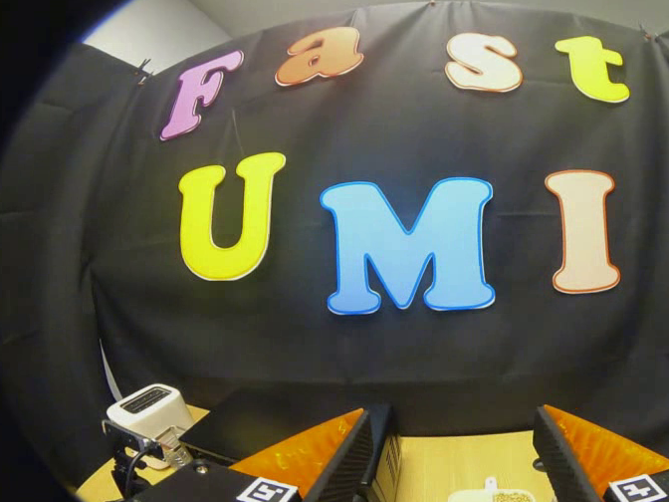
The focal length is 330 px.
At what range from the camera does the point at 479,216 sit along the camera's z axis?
1.916 ft

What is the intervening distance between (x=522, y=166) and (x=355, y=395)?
2.227 feet

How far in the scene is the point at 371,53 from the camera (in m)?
0.675

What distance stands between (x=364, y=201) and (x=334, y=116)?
0.254m

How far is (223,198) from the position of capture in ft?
2.499

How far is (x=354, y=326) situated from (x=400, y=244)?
21.7cm

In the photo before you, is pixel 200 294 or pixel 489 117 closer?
pixel 489 117

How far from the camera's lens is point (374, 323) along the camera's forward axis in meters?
0.643

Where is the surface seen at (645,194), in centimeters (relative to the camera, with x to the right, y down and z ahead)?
(67.4, -17.8, 45.1)

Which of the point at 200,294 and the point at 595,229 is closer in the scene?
the point at 595,229

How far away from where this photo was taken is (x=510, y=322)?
21.71 inches

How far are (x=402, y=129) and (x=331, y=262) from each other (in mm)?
356

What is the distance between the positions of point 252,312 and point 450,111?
0.681 m

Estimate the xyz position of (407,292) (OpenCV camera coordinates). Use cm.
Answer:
(14.7, 9.5, 62.4)

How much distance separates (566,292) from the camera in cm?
51.5

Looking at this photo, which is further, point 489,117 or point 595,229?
point 489,117

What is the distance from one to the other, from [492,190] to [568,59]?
1.701 feet

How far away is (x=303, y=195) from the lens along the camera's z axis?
27.55 inches

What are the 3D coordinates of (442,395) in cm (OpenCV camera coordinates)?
(21.2, 35.3, 58.6)

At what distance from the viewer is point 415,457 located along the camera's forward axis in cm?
52.2

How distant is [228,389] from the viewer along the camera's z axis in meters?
0.760
